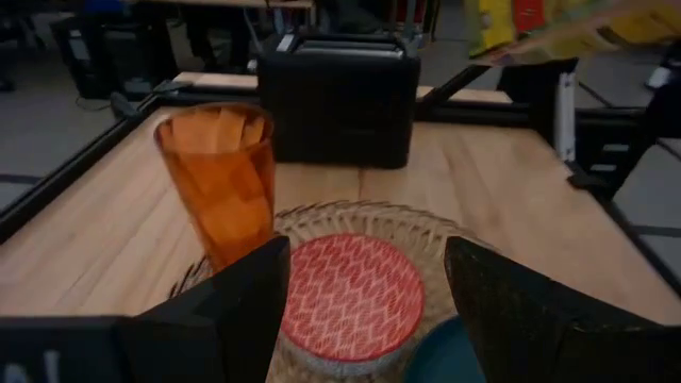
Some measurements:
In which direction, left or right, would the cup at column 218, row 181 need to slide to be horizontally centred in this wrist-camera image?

Right

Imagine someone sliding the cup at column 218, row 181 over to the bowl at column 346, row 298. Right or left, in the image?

Right

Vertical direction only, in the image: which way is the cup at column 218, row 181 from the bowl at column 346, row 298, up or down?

Up

